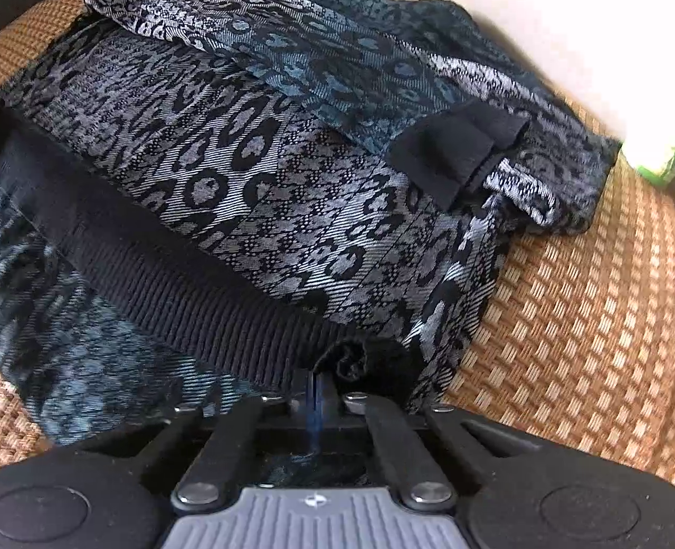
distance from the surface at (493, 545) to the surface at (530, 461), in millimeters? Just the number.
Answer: 25
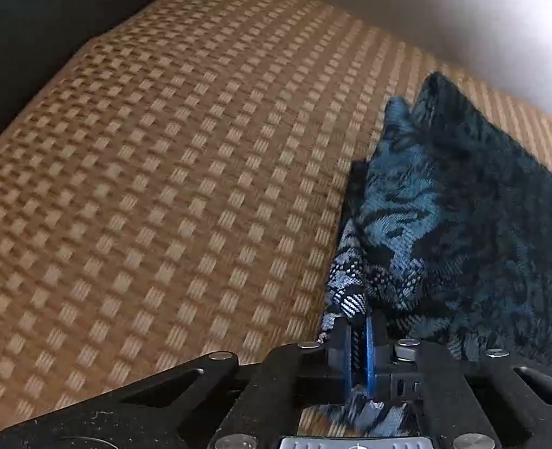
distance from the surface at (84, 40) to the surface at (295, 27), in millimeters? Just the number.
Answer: 213
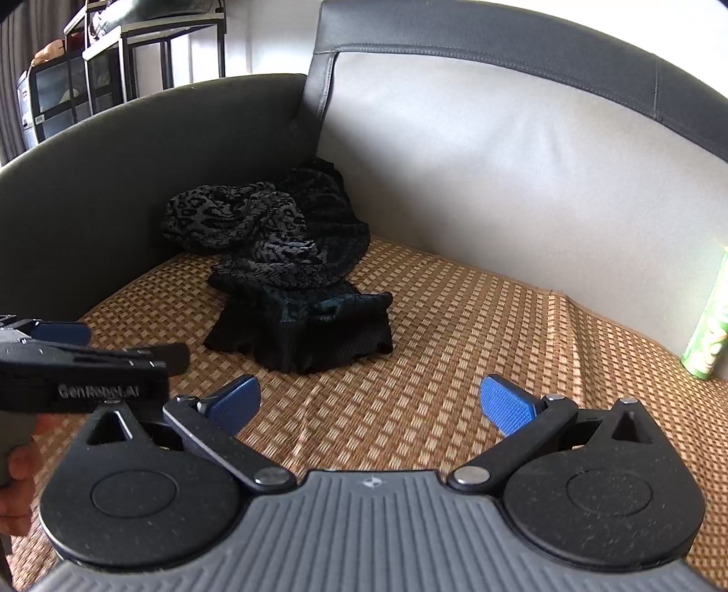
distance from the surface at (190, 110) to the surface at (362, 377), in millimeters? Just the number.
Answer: 484
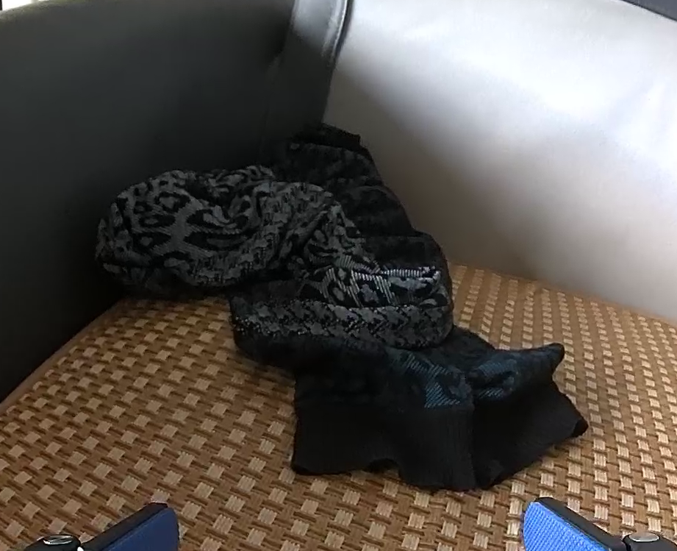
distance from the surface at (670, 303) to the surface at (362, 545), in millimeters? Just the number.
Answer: 512
